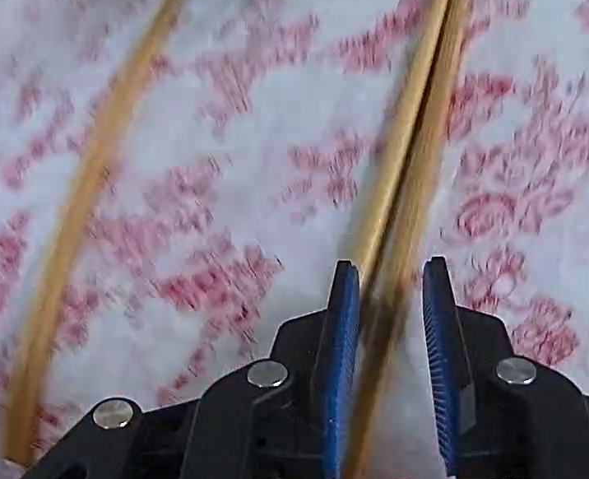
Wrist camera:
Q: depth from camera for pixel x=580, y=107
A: Approx. 0.137 m
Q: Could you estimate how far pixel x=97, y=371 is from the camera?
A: Approx. 0.167 m
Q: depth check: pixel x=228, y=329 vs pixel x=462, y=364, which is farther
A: Pixel x=228, y=329
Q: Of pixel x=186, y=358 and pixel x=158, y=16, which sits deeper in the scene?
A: Pixel x=158, y=16
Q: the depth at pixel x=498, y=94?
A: Approx. 0.152 m
